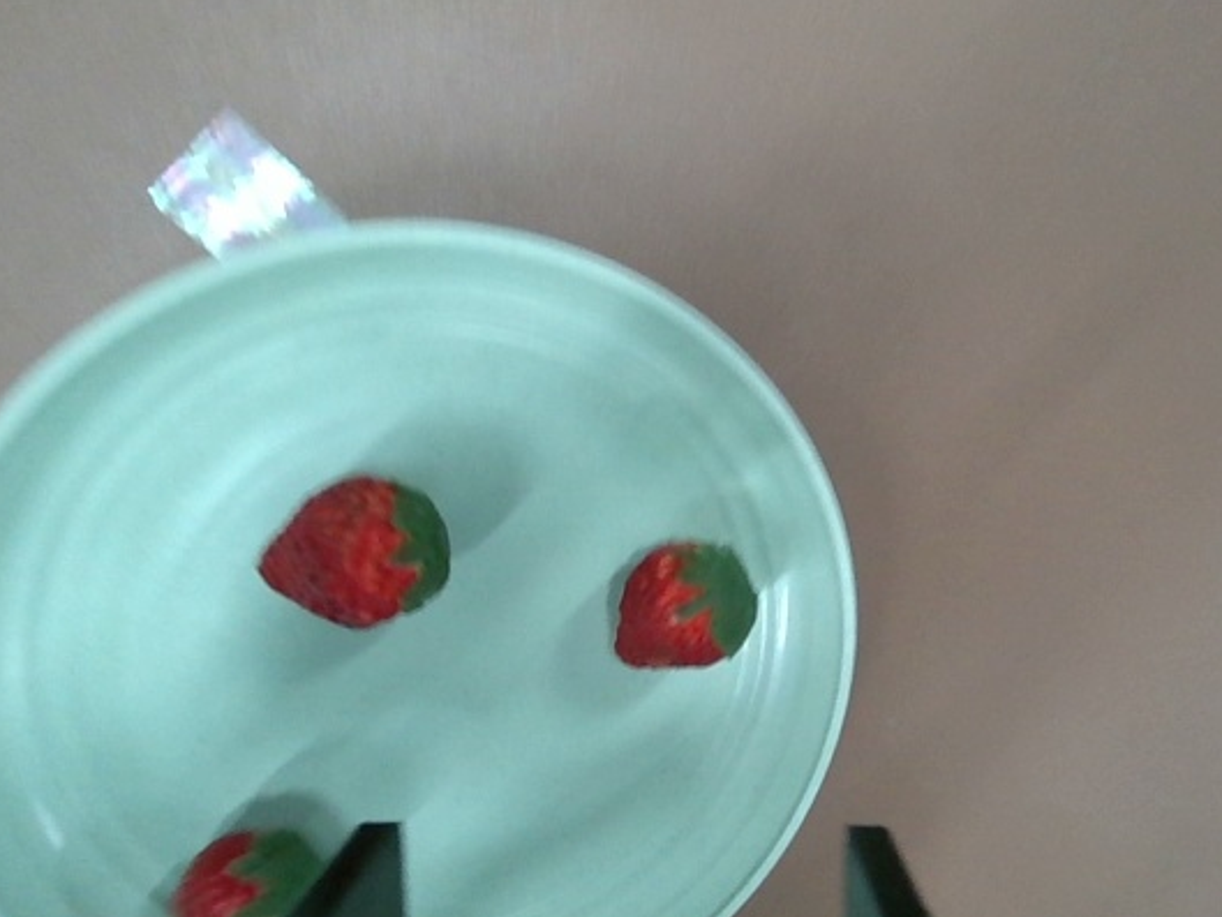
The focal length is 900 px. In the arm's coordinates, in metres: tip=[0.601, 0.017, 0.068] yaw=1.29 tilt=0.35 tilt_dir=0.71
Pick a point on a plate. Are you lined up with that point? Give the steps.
Plate: at (144, 370)
Where the gripper would land: (563, 698)
Gap right in the image ≈ -0.078 m
Gap up in the image ≈ 0.088 m
Image right, in the arm's axes = (cos(yaw), sin(yaw)) = (cos(1.29), sin(1.29)) = (0.277, 0.961)
Image up, in the arm's axes = (-sin(yaw), cos(yaw)) = (-0.961, 0.277)
Move = gap right · image right + gap up · image up = -0.078 · (0.277, 0.961) + 0.088 · (-0.961, 0.277) = (-0.106, -0.051) m
Target = tip + move = (0.601, 0.017) + (-0.106, -0.051) = (0.495, -0.034) m
Distance to move = √((-0.106)² + (-0.051)²) = 0.118 m
Lined up (within 0.02 m)? 0.118 ≥ 0.02, so no
